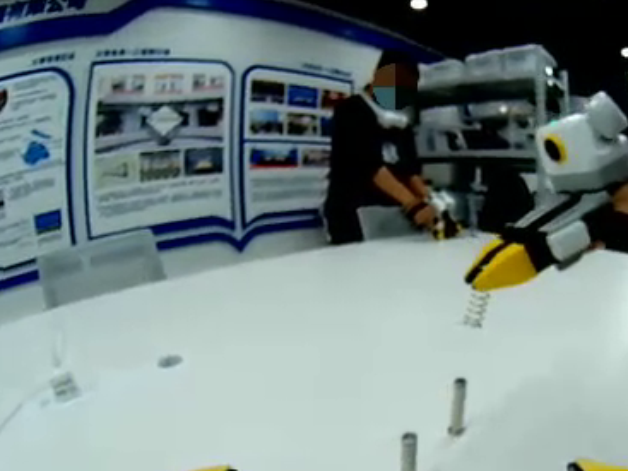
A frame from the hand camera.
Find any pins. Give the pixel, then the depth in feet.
(409, 465), 0.7 ft
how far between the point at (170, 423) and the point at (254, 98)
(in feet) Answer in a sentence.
From the point at (170, 423) to the point at (254, 98) it is 7.7 ft.
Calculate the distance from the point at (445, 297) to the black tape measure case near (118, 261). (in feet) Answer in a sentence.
No black tape measure case in view, so I can't say.
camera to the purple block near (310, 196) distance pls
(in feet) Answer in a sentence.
I'd need a view that shows the purple block, and this one doesn't.
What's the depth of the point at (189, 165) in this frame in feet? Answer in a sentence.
From where the picture was taken, the point at (189, 165) is about 7.1 ft away.
